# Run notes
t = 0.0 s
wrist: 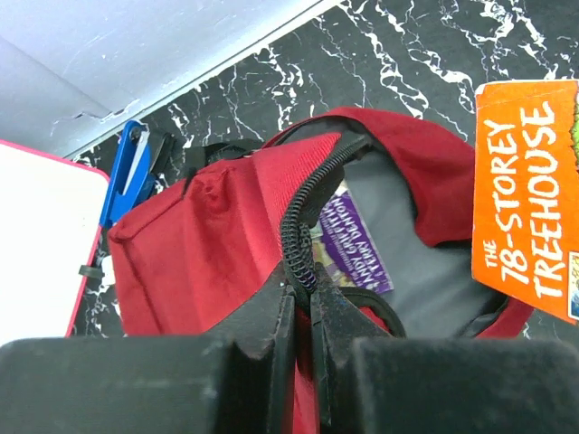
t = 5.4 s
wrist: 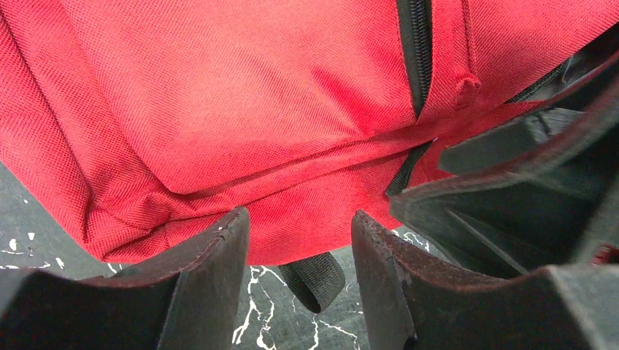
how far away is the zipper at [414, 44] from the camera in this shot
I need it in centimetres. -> 15.1 centimetres
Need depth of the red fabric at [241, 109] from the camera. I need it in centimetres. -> 16.0 centimetres
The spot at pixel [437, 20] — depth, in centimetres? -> 14.3 centimetres
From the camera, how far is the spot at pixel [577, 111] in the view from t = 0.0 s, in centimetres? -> 18.0 centimetres
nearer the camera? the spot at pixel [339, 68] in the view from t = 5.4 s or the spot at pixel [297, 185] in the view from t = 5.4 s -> The spot at pixel [339, 68] in the view from t = 5.4 s
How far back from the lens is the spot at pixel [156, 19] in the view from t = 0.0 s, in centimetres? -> 48.3 centimetres
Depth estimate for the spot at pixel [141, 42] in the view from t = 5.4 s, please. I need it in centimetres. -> 14.0 centimetres
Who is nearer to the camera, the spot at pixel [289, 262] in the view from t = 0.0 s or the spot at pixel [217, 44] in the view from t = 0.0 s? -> The spot at pixel [289, 262] in the view from t = 0.0 s
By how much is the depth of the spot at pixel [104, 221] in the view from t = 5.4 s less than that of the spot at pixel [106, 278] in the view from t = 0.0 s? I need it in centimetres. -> 37.1 centimetres
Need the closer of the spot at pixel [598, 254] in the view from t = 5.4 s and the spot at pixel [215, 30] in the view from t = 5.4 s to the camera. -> The spot at pixel [598, 254] in the view from t = 5.4 s
